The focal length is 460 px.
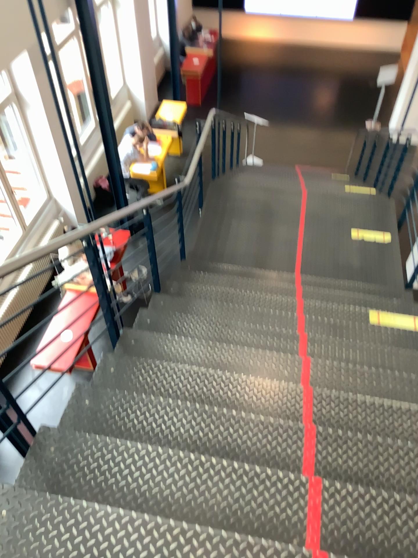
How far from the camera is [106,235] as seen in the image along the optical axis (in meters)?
2.61

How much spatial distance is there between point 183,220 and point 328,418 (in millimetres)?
2923

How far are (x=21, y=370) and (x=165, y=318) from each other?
150 cm

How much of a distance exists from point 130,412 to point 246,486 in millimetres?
670

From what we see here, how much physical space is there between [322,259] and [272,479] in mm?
3231

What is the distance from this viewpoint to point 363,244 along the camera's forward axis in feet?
16.3

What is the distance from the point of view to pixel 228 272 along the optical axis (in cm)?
438

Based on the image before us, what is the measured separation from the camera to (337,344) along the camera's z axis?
3.07 meters

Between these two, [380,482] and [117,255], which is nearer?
[380,482]

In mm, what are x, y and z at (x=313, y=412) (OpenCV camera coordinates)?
(525, 690, 2271)

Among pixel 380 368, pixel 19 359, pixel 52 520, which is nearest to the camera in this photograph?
pixel 52 520

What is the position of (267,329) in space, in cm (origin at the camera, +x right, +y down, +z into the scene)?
(42, 39, 320)

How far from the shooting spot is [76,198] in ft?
7.54

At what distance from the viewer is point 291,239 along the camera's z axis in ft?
16.1

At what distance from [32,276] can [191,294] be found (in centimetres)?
216

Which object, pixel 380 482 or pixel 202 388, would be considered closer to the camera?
pixel 380 482

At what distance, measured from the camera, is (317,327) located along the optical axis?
3344 mm

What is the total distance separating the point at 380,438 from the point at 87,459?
1.31 meters

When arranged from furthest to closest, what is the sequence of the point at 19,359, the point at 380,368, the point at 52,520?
the point at 380,368 → the point at 19,359 → the point at 52,520

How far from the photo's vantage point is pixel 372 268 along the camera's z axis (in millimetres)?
4648

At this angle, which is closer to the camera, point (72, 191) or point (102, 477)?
point (102, 477)

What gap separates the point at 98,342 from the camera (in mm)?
2594

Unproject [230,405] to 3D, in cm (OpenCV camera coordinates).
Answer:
(11, 66, 229)
